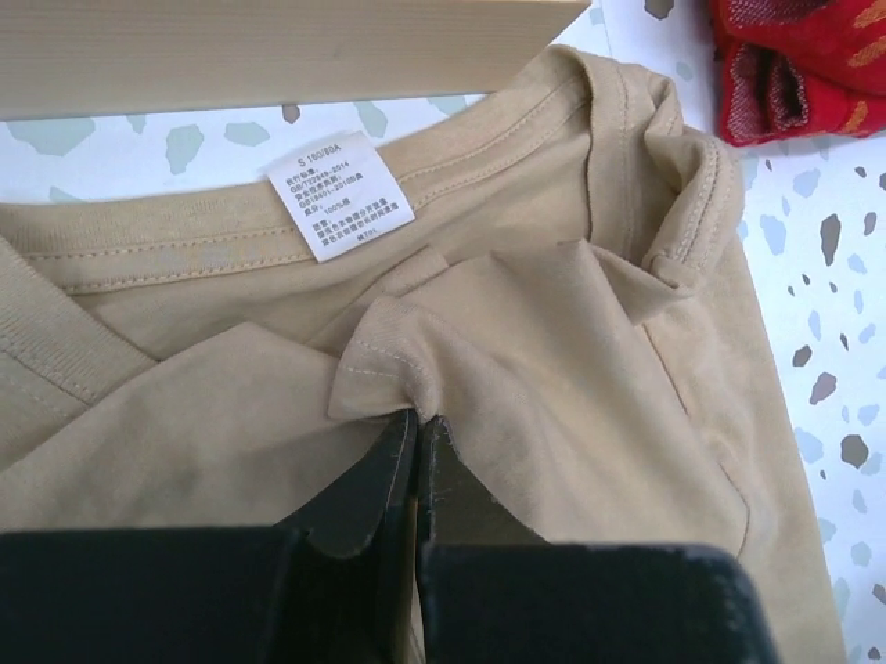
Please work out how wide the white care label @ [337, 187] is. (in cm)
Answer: 3.0 centimeters
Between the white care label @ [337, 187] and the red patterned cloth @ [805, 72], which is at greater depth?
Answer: The red patterned cloth
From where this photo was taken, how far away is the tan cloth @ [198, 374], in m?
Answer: 0.134 meters
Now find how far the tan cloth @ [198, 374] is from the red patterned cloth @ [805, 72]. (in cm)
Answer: 22.4 centimeters
